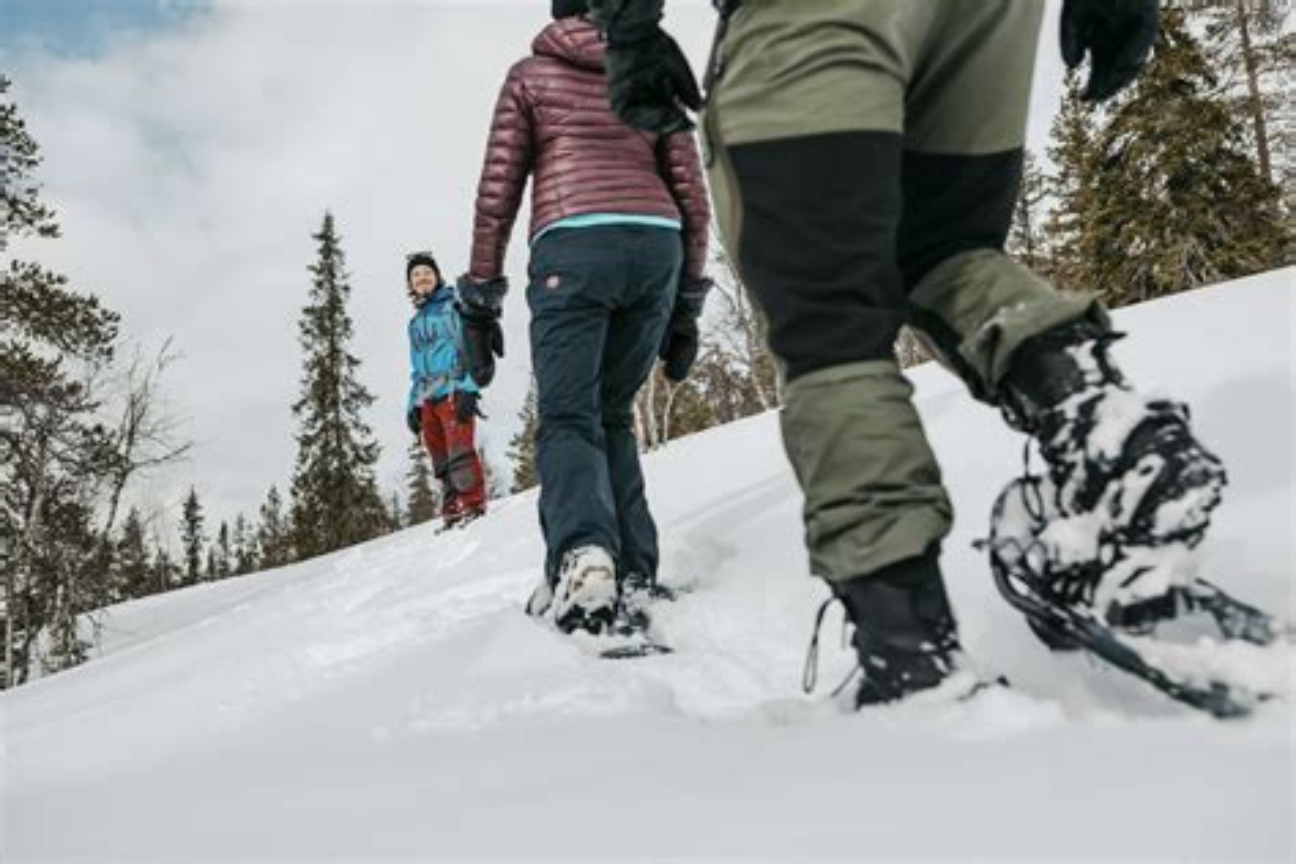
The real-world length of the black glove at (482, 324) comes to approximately 0.25m.
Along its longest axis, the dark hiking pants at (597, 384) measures 0.80m.
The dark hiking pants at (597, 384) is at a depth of 3.09m.
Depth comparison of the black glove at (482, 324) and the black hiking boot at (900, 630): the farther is the black glove.
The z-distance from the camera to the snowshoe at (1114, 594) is 1.78m.
